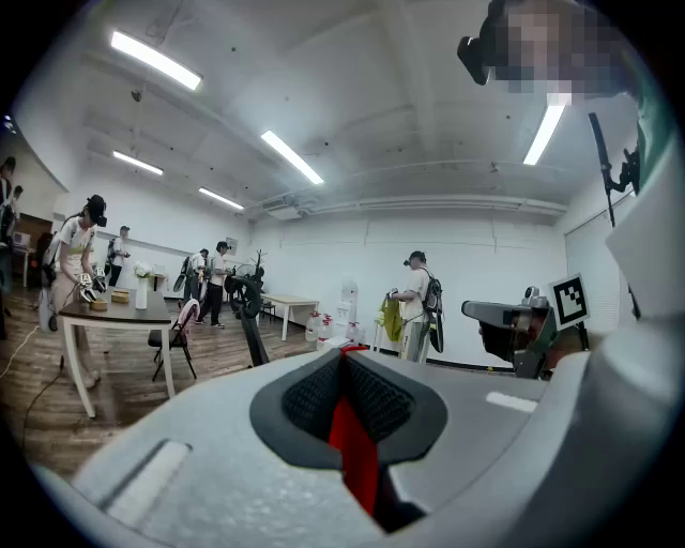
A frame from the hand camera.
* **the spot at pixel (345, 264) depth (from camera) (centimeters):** 363.5
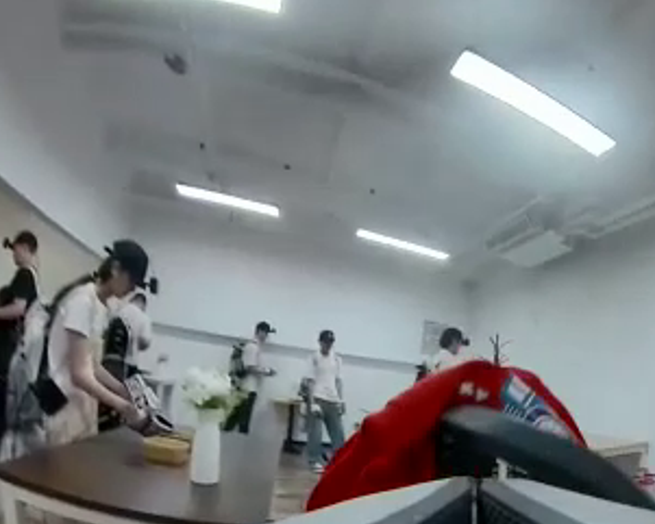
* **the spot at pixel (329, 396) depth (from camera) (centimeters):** 410.1
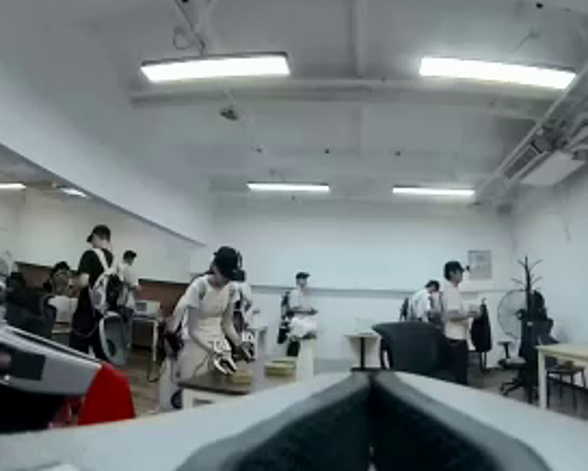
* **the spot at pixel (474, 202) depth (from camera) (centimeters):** 548.7
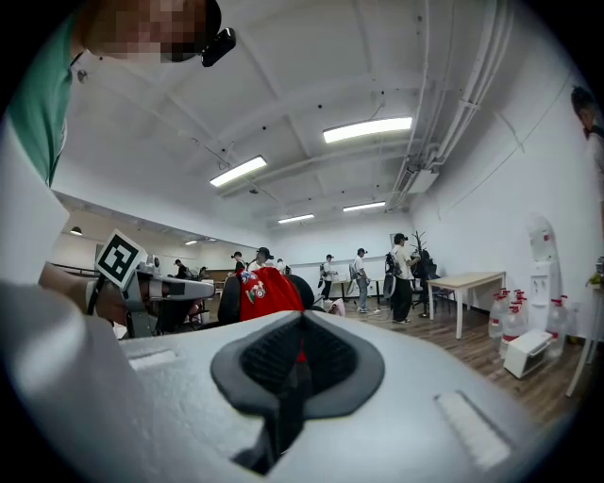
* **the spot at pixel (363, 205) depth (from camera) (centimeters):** 399.8
